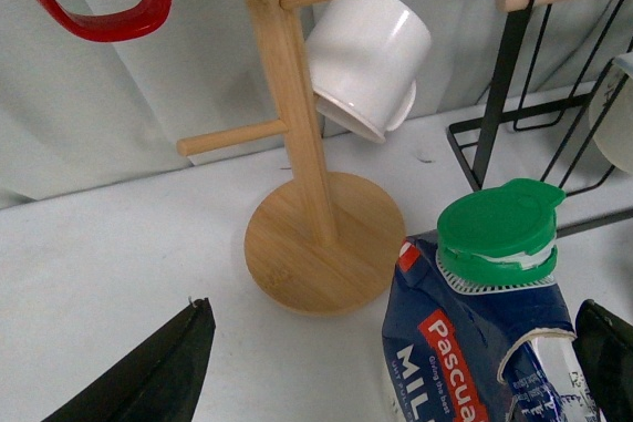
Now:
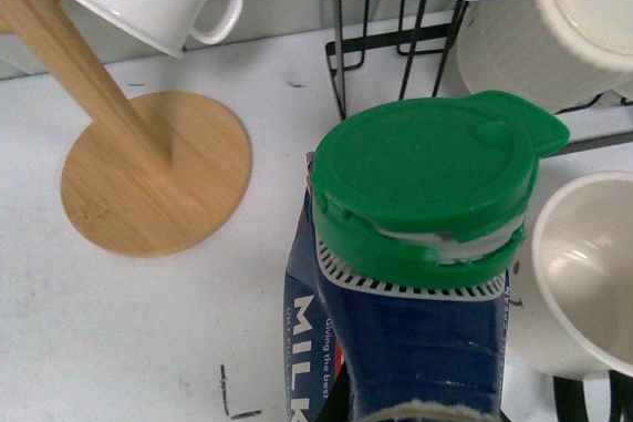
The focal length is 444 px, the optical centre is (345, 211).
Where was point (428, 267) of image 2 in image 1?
moved
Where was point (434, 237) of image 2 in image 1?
moved
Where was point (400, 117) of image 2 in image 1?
moved
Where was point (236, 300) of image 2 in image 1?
hidden
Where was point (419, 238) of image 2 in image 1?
moved
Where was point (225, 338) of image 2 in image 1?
hidden
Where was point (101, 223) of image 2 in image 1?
[286, 287]
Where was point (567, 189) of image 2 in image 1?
out of view
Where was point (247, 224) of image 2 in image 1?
hidden
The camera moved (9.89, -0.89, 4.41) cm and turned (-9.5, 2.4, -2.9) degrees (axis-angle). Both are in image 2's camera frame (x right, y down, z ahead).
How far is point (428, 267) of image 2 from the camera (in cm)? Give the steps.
Match in image 1: it moved, so can't triangulate
Depth: about 6.3 cm
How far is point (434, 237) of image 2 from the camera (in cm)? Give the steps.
Match in image 1: it moved, so can't triangulate
Depth: about 6.2 cm
